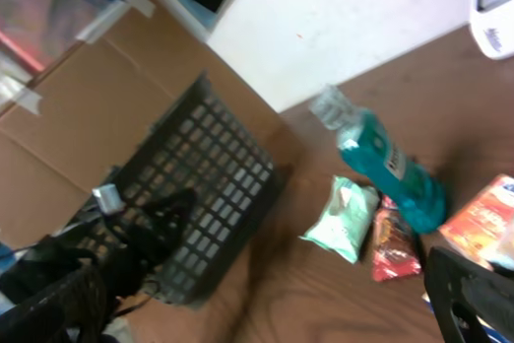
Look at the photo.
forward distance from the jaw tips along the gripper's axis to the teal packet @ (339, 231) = 24.2 cm
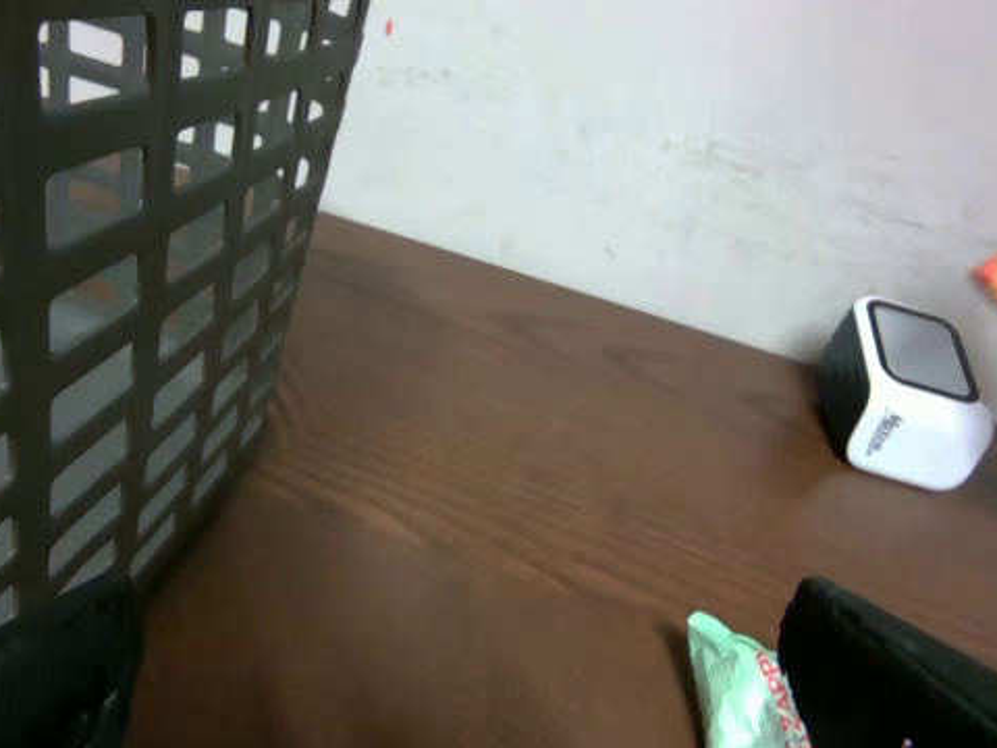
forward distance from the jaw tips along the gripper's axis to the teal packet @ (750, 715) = 10.3 cm
